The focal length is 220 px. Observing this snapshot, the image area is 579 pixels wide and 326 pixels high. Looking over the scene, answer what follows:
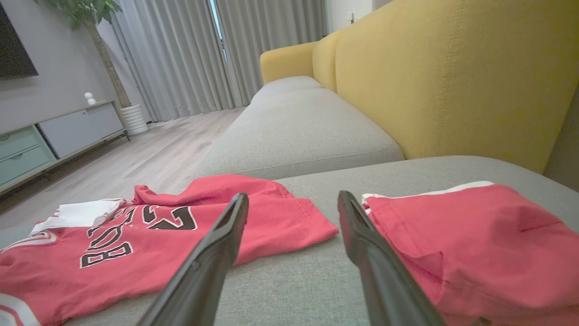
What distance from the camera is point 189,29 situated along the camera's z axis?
303.8 cm

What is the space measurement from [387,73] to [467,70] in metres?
0.255

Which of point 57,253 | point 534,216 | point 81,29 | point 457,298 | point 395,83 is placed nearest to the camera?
point 457,298

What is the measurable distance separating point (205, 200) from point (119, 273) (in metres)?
0.136

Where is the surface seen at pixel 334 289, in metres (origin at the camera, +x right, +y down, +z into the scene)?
(0.037, 0.089, 0.184)

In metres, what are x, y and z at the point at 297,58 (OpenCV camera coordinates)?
(0.091, -1.357, 2.435)

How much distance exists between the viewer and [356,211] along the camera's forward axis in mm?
92

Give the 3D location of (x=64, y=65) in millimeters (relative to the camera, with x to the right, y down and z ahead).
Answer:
(-2427, -1255, 2272)

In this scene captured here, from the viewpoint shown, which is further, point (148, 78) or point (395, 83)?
point (148, 78)

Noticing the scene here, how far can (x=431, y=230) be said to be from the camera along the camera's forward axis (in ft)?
0.558

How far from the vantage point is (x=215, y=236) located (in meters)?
0.079

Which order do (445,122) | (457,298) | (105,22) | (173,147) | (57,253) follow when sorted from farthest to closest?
(105,22)
(173,147)
(445,122)
(57,253)
(457,298)

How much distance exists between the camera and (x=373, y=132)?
0.590 m

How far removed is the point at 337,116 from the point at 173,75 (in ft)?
11.402

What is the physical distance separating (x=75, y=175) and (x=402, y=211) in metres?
2.584

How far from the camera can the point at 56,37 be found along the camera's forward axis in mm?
2195

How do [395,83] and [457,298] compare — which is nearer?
[457,298]

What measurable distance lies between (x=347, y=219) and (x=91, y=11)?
3.780 m

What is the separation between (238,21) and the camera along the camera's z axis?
3.015 metres

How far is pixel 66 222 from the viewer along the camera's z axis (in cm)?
34.7

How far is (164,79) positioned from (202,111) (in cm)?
69.5

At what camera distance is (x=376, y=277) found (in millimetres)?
67

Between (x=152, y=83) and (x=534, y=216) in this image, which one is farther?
(x=152, y=83)
